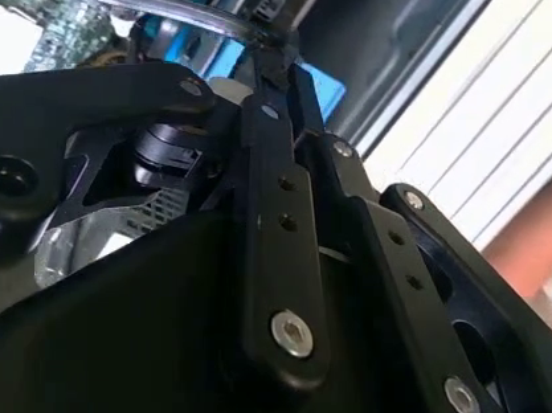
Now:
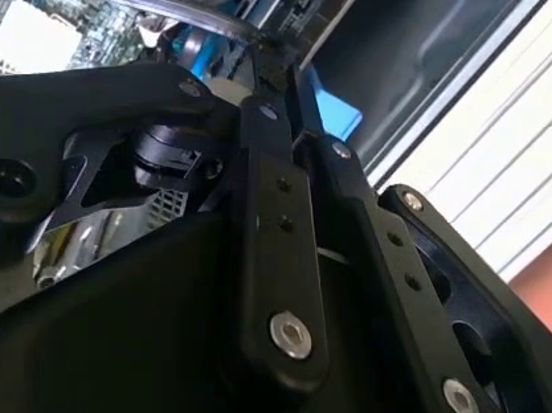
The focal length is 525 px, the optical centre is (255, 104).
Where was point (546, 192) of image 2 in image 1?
[504, 170]
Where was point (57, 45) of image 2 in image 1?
[17, 40]
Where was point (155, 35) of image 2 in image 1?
[128, 24]
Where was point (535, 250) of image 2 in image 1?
[496, 227]
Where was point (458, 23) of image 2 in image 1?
out of view
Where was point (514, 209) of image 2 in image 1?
[476, 188]
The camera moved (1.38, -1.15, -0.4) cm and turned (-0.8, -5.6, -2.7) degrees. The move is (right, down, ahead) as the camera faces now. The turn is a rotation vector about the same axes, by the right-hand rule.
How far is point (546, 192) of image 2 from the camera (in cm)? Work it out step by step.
Same point in image 1: (504, 170)
Lens distortion: small
With the camera's turn undone = (504, 170) rotated by (0.8, 5.6, 2.7) degrees = (566, 179)
Parallax in x = 566 − 546 = 20 px
Pixels from centre = 566 − 255 = 311 px
Depth = (focal length × move right − pixels from centre × move ahead) ÷ parallax = (525 × 1.38 − 311 × (-0.4)) ÷ 20 = (724.5 − (-124.4)) ÷ 20 = 848.9 ÷ 20 = 42.4 cm
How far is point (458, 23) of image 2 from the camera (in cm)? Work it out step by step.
Same point in image 1: out of view, so can't triangulate
Depth ≈ 21.7 cm
